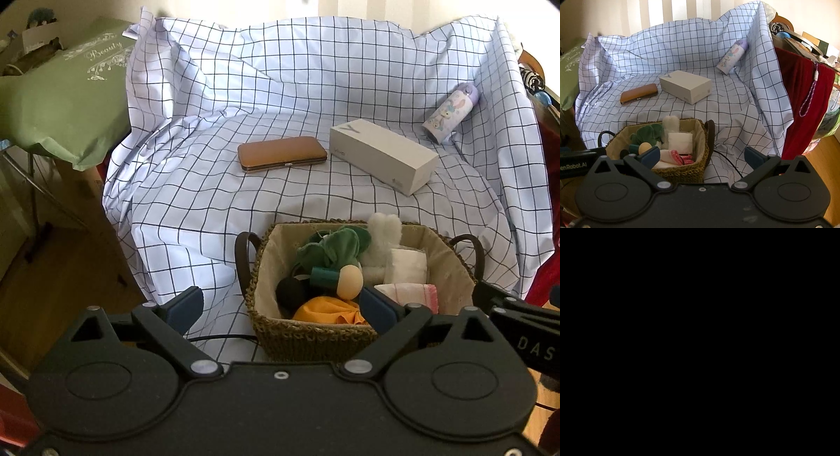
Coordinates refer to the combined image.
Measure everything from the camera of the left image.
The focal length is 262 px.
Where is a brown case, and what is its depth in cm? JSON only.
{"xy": [282, 154], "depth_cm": 43.0}
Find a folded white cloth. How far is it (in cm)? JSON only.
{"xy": [406, 266], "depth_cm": 28.1}
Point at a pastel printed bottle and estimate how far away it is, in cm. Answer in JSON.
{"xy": [449, 112], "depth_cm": 46.2}
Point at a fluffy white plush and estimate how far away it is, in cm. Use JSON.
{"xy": [383, 231], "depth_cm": 31.3}
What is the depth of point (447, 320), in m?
0.076
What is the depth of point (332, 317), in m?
0.235
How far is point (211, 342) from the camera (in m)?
0.263
